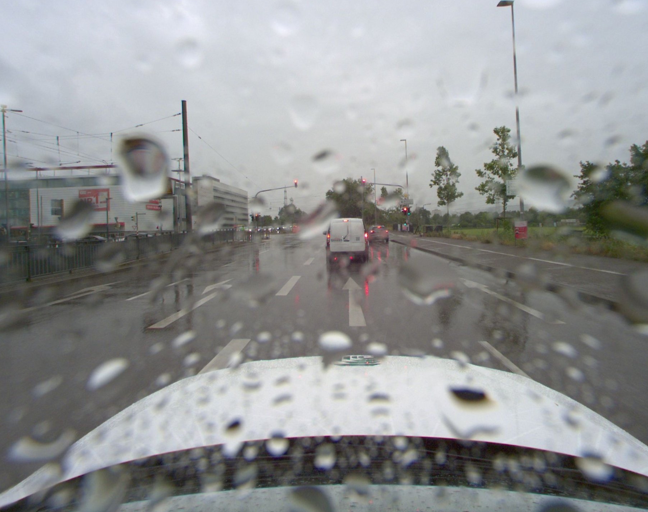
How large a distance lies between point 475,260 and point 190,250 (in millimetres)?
14412

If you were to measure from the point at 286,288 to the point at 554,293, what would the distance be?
588 centimetres

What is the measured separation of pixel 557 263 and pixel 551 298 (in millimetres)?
4488

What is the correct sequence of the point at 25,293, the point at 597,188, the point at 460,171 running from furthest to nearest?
1. the point at 597,188
2. the point at 460,171
3. the point at 25,293

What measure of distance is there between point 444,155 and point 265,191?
64.7ft

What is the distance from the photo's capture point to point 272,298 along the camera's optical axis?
748 centimetres

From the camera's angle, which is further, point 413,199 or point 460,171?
point 413,199

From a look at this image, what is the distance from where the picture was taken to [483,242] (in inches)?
789

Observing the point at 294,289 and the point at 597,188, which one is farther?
the point at 597,188

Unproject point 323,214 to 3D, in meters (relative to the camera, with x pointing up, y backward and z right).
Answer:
(1.63, -13.67, -0.02)

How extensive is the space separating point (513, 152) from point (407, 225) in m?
18.5

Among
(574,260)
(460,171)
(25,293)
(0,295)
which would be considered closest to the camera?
(0,295)

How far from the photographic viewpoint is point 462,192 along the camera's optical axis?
30732 mm

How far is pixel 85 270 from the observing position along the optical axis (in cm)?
1198

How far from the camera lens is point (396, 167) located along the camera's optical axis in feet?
126

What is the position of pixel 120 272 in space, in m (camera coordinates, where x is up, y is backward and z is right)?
(-0.50, -12.59, -6.97)

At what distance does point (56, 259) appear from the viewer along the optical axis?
10687mm

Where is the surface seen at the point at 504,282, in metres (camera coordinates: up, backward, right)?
(-0.64, -8.55, 4.51)

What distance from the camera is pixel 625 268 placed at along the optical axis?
337 inches

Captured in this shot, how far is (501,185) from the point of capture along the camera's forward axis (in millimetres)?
19902

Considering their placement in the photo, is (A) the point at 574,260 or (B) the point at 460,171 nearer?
(A) the point at 574,260

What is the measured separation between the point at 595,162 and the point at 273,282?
5237cm

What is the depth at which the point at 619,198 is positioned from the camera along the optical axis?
47.4 metres
